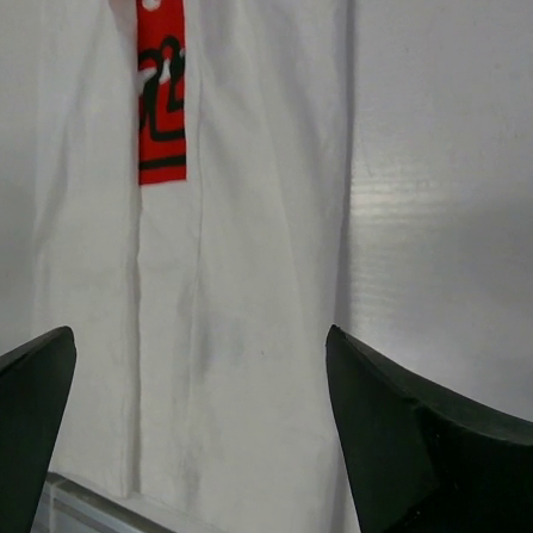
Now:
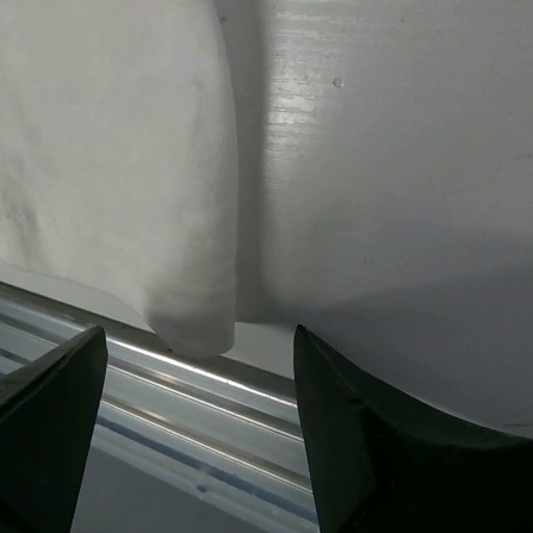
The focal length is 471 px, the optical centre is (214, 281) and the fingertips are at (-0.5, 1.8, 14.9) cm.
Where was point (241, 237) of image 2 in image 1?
[337, 517]
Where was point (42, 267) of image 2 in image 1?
[195, 513]
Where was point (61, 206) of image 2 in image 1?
[222, 477]
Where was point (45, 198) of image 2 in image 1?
[210, 469]
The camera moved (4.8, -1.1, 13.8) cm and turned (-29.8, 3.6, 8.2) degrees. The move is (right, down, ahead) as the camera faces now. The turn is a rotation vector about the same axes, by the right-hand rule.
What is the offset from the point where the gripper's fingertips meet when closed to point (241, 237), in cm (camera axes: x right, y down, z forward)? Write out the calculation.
Match in image 1: (337, 517)
Lens distortion: small
Corrected for the turn = (337, 517) rotated by (29.8, -3.6, -8.2) degrees = (307, 239)
Shift in x = 307 − 241 = 66 px
Pixels from centre = 307 − 214 = 93 px
Depth = (focal length × move right − pixels from centre × move ahead) / shift = (471 × 4.8 − 93 × 13.8) / 66 = (2260.8 − 1283.4) / 66 = 977.4 / 66 = 14.8 cm
Right of the camera = (x − centre x) × depth / focal length = (241 − 214) × 14.8 / 471 = 0.8 cm
Down from the camera = (y − centre y) × depth / focal length = (237 − 281) × 14.8 / 471 = -1.4 cm
Offset = (right, down, depth) − fingertips = (0.8, -1.4, 14.8) − (-0.5, 1.8, 14.9) = (1.3, -3.2, -0.1) cm
Would closing now pinch that exact spot? no
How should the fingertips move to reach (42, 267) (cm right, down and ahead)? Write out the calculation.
Match in image 1: (195, 513)
Lens distortion: small
Corrected for the turn = (195, 513) rotated by (29.8, -3.6, -8.2) degrees = (181, 255)
Shift in x = 181 − 42 = 139 px
Pixels from centre = 181 − 214 = -33 px
Depth = (focal length × move right − pixels from centre × move ahead) / shift = (471 × 4.8 − (-33) × 13.8) / 139 = (2260.8 − (-455.4)) / 139 = 2716.2 / 139 = 19.5 cm
Right of the camera = (x − centre x) × depth / focal length = (42 − 214) × 19.5 / 471 = -7.1 cm
Down from the camera = (y − centre y) × depth / focal length = (267 − 281) × 19.5 / 471 = -0.6 cm
Offset = (right, down, depth) − fingertips = (-7.1, -0.6, 19.5) − (-0.5, 1.8, 14.9) = (-6.6, -2.4, 4.6) cm
Would closing now pinch that exact spot? no
